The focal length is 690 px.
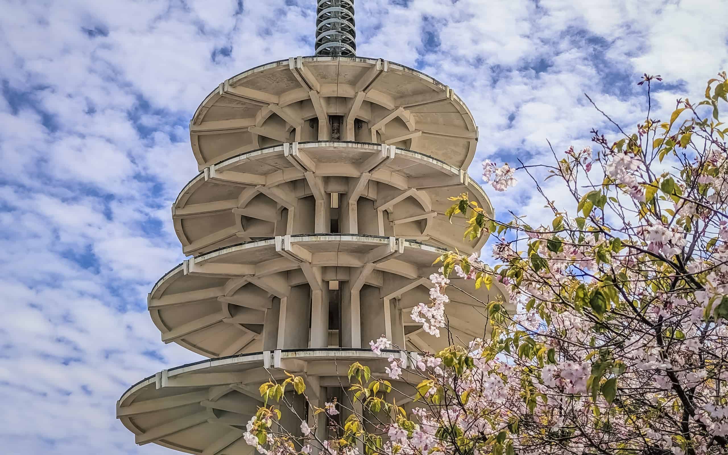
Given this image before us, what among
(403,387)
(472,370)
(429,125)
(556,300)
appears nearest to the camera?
(556,300)

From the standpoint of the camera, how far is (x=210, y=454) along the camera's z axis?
28.3 m

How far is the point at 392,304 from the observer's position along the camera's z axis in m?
26.2

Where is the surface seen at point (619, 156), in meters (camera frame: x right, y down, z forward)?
(2.66, -0.74, 7.20)

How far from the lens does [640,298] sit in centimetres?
900

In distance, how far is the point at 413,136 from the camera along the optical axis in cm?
2916

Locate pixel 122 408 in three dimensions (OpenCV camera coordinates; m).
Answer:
(-8.18, 6.12, 23.45)

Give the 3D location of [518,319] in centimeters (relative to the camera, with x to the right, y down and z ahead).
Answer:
(248, 147, 1108)

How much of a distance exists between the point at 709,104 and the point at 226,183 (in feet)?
66.6

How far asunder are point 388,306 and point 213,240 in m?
8.48

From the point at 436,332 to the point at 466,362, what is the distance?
2.90 m

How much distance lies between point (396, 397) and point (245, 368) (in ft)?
17.6

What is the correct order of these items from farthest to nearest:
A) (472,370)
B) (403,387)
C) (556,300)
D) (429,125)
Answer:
(429,125) → (403,387) → (472,370) → (556,300)

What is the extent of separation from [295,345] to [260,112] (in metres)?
10.1

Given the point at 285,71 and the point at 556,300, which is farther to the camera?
the point at 285,71

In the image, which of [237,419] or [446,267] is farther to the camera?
[237,419]

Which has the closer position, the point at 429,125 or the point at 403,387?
the point at 403,387

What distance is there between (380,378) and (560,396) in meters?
13.2

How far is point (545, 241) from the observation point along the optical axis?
31.0ft

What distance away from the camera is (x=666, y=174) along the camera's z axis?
7184 mm

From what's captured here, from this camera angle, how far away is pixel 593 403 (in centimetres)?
914

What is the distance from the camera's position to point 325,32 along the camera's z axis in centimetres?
3522

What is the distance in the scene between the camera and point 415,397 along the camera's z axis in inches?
412
